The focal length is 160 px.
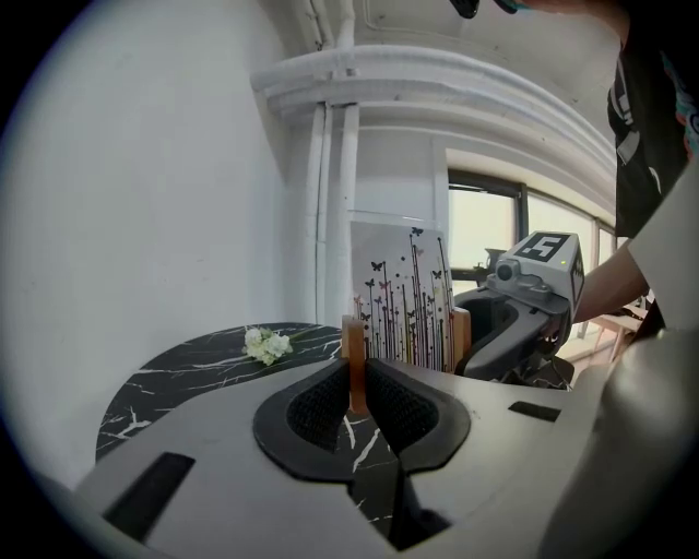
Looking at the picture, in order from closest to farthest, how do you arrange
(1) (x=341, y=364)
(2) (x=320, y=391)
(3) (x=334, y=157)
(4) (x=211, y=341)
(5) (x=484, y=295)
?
(2) (x=320, y=391), (1) (x=341, y=364), (5) (x=484, y=295), (4) (x=211, y=341), (3) (x=334, y=157)

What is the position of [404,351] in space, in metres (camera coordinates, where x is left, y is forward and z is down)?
(-0.040, 0.117, 0.054)

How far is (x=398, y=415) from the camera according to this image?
70mm

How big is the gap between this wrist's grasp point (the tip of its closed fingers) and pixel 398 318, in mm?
37

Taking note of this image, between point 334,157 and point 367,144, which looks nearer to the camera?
point 334,157

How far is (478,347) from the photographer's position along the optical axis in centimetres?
9.9

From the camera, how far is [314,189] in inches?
31.87

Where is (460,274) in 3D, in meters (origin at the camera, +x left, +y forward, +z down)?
(-0.878, 1.200, -0.040)

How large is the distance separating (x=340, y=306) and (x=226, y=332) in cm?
54.9

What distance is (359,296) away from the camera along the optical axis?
118mm

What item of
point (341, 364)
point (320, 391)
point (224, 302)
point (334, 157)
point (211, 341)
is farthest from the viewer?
point (334, 157)

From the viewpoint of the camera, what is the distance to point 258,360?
0.411 meters

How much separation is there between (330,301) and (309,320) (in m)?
0.169

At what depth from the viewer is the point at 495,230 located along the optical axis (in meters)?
1.128

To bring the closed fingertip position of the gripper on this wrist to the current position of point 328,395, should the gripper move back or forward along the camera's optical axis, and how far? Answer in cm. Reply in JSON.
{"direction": "back", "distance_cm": 3.0}

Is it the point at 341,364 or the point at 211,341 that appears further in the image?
the point at 211,341

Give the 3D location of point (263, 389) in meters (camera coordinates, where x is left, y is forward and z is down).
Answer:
(0.041, 0.064, 0.052)

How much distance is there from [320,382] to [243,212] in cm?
89.6

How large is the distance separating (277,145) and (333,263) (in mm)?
890

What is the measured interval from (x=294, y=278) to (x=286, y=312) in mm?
252

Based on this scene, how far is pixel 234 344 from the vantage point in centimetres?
47.1

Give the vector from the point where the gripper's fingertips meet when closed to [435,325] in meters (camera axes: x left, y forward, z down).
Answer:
(-0.059, 0.012, -0.016)

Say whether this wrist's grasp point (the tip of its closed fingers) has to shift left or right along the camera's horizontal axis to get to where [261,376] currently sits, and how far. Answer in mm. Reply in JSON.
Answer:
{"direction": "left", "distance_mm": 236}

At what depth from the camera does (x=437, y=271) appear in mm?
128

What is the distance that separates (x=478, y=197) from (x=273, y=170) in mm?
1575

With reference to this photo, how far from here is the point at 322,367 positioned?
94 mm

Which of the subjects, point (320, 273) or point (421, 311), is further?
point (320, 273)
